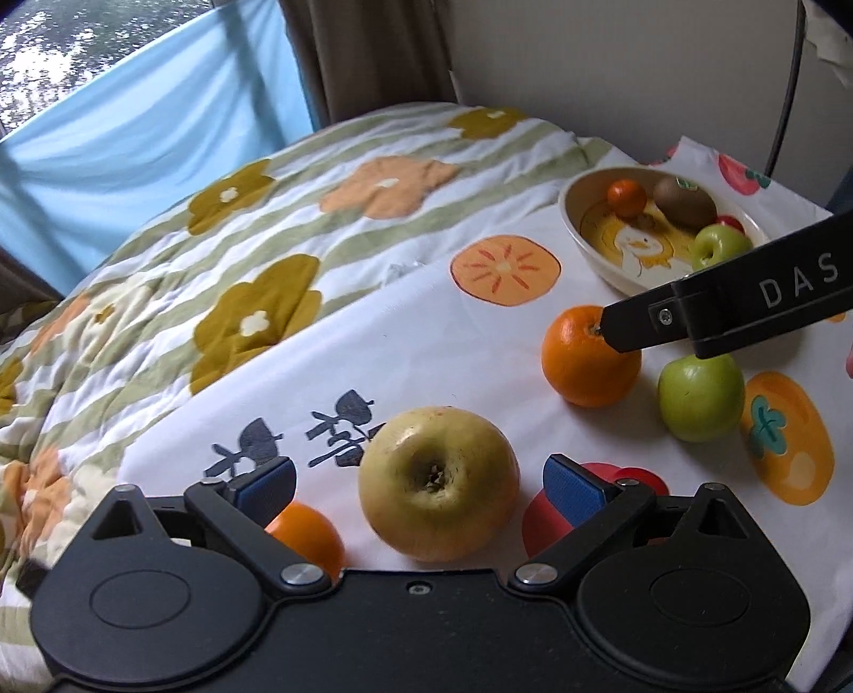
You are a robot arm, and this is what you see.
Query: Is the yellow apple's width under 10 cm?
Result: yes
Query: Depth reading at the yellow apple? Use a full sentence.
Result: The yellow apple appears at a camera distance of 15.5 cm.
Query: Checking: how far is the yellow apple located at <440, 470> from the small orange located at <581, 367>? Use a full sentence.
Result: The segment joining the yellow apple located at <440, 470> and the small orange located at <581, 367> has a length of 9.7 cm.
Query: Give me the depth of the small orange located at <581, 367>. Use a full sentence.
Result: The distance between the lens and the small orange located at <581, 367> is 19.7 cm.
